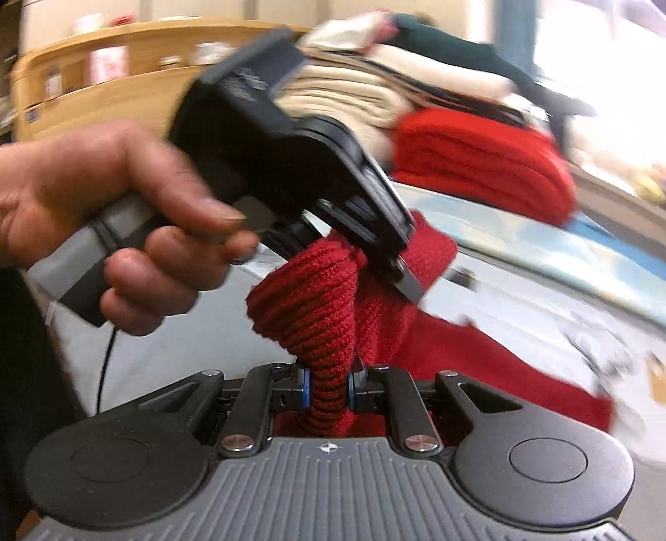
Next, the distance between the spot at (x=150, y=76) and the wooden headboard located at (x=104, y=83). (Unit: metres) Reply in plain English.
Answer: A straight line from the spot at (x=150, y=76) to the wooden headboard located at (x=104, y=83) would be 0.177m long.
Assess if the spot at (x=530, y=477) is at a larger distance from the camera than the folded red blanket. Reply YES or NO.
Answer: NO
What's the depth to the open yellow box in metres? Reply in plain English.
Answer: I can't tell, because I don't see any open yellow box.
